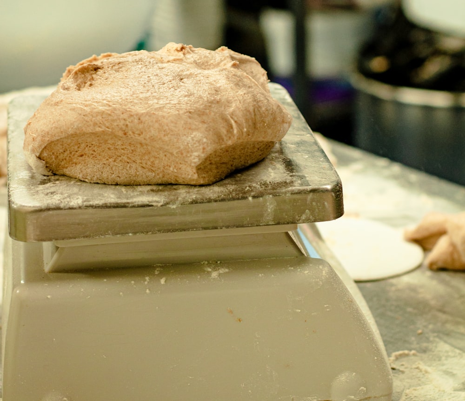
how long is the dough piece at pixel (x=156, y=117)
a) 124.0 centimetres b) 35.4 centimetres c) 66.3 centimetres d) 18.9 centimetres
d
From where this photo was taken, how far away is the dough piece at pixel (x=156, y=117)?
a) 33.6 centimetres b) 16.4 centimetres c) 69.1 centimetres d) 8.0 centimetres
c
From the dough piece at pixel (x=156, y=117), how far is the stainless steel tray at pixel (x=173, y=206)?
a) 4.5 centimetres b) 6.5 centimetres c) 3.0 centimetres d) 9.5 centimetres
b
